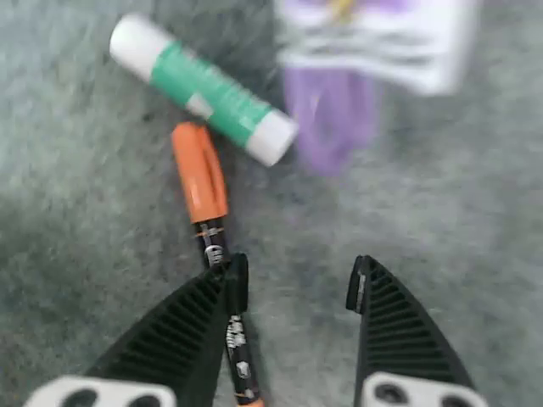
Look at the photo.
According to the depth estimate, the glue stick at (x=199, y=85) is 155 mm from the camera.
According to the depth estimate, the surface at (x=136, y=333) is 90 mm from the camera.
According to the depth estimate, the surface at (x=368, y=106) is 171 mm from the camera.
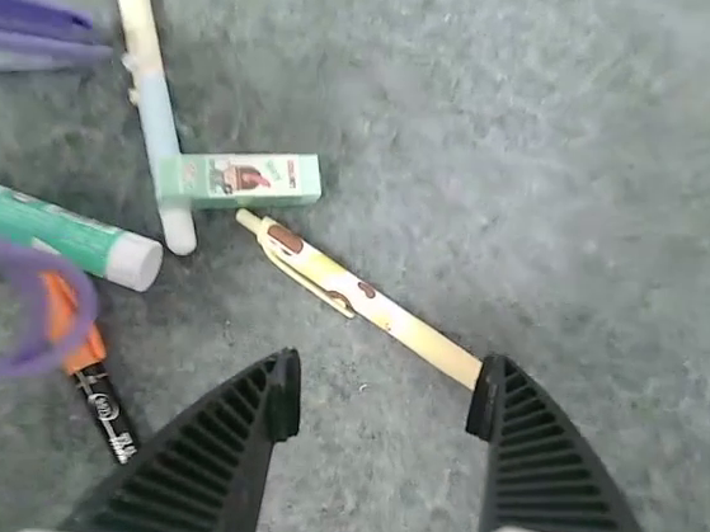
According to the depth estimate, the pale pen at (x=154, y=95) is 233 mm from the camera.
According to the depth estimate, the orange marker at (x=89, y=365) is 210 mm from the camera.
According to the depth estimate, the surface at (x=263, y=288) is 227 mm from the camera.
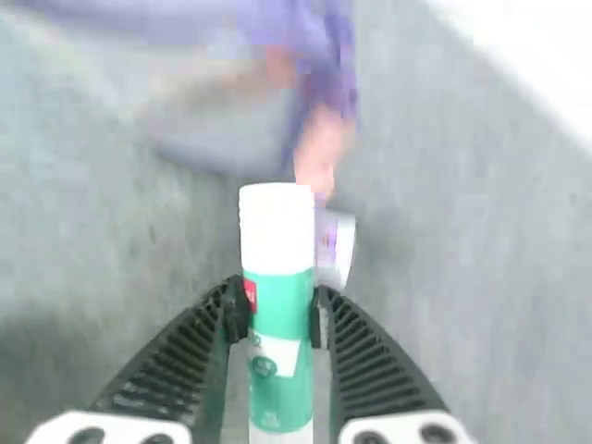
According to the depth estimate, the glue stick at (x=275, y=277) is 120 mm from the camera.
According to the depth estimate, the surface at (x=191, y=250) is 291 mm from the camera.
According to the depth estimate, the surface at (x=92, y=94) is 333 mm from the camera.
